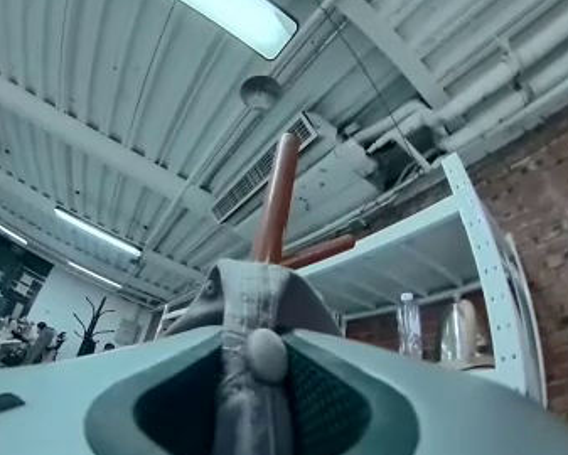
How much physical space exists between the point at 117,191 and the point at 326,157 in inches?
97.35

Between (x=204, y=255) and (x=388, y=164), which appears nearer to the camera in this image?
(x=388, y=164)

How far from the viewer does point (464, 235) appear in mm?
718

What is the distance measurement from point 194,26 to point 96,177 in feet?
7.14

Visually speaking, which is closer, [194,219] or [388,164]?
[388,164]

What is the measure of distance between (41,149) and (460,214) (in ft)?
12.01

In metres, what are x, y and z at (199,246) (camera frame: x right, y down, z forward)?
(-1.178, 0.284, 3.450)

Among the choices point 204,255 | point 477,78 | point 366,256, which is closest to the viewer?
point 366,256

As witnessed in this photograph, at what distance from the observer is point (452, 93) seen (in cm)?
127.6

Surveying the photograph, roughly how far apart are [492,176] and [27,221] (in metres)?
6.81

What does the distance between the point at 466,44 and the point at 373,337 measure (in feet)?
5.48

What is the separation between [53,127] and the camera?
1579 mm

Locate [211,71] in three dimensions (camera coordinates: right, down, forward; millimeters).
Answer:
(-436, -967, 1365)

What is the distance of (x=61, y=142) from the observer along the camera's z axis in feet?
6.52

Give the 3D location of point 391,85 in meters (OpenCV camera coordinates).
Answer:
(0.647, -0.814, 1.313)

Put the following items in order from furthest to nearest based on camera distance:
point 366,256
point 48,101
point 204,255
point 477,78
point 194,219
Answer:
1. point 204,255
2. point 194,219
3. point 48,101
4. point 477,78
5. point 366,256

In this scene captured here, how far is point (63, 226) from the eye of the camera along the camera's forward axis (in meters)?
3.62

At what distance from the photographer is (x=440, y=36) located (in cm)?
103.1

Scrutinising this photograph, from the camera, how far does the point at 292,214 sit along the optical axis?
1.91 metres

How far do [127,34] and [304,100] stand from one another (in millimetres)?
1209

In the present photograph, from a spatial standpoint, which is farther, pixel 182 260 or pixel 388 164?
pixel 182 260

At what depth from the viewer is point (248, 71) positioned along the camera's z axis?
135.2 cm

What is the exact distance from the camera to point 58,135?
1.65m
